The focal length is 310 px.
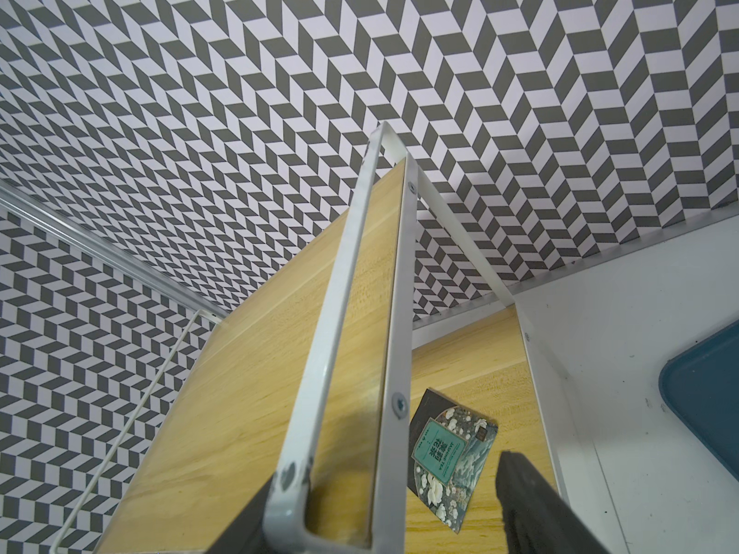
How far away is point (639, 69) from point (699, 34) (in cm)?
4.2

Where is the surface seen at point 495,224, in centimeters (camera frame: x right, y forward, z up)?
(18.7, 45.1, 7.1)

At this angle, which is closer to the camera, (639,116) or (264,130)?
(639,116)

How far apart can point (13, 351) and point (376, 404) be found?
2.607 ft

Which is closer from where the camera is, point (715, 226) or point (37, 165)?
point (715, 226)

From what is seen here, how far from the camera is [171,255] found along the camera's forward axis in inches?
27.13

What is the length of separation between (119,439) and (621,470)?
681mm

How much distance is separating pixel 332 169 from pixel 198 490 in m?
0.371

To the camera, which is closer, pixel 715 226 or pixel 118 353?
pixel 715 226

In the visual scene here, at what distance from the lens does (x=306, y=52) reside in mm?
345

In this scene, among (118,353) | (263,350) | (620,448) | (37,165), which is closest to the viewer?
(263,350)

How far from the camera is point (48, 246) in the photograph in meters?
0.640

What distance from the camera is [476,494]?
0.703 ft

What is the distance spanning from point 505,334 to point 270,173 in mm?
385

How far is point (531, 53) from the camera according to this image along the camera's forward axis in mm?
303

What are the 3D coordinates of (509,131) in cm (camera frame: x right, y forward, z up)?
(16.3, 35.8, 15.7)

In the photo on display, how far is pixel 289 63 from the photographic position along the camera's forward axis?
1.171 ft

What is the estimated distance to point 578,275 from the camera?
432 mm

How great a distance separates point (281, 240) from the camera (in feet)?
1.890

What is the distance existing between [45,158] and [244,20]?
466mm

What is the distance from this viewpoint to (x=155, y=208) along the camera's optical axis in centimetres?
58.3

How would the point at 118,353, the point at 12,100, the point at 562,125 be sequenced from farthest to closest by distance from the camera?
the point at 118,353 → the point at 12,100 → the point at 562,125

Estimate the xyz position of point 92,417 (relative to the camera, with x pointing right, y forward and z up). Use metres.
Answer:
(-0.541, 0.616, -0.257)
